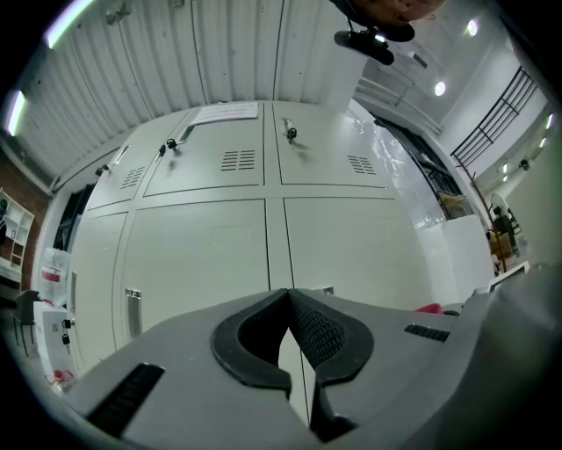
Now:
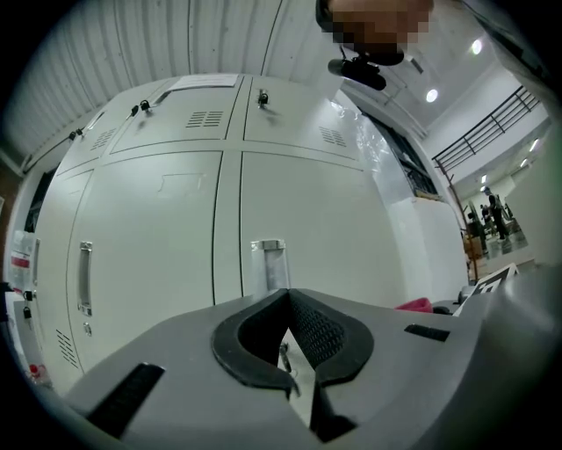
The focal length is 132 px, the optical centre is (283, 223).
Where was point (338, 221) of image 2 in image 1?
[377, 260]
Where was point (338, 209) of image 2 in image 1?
[376, 247]
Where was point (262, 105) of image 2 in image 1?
[292, 139]
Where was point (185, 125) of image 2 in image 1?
[219, 168]
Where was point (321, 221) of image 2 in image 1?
[363, 263]
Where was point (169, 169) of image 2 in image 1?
[214, 220]
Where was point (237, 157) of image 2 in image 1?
[280, 205]
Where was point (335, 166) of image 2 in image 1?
[369, 200]
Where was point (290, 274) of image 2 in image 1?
hidden
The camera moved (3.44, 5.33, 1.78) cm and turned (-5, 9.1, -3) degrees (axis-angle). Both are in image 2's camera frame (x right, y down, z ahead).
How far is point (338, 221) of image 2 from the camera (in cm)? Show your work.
Match in image 1: (377, 260)
Lens distortion: too large to triangulate
Estimated depth: about 19.7 cm
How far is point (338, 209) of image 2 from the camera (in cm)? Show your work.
Match in image 1: (376, 247)
Lens distortion: too large to triangulate
Estimated depth: about 20.5 cm
